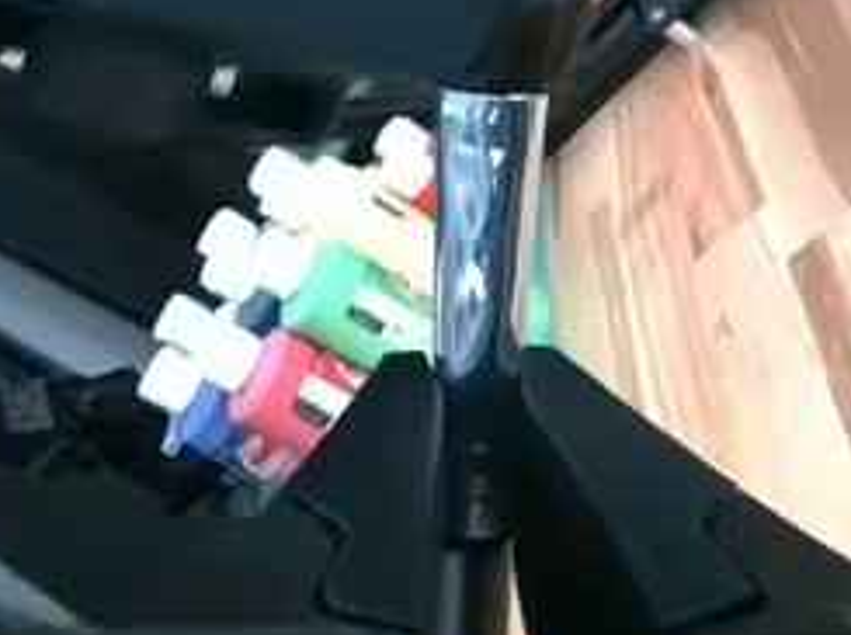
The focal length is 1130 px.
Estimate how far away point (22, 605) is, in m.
3.025
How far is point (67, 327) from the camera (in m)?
3.036
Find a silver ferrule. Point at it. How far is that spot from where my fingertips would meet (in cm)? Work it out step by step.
Where the fingertips would meet: pixel (486, 387), depth ≈ 10.9 cm
Silver ferrule: pixel (477, 216), depth ≈ 9.7 cm
Ahead = object depth - fingertip depth = 9.7 - 10.9 = -1.2 cm
Right of the fingertips ≈ -0.2 cm
Down from the fingertips ≈ -1.7 cm
Straight-line distance = sqrt(ahead^2 + right^2 + down^2) = sqrt((-1.2)^2 + (-0.2)^2 + (-1.7)^2) = 2.1 cm
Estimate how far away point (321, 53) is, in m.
0.093
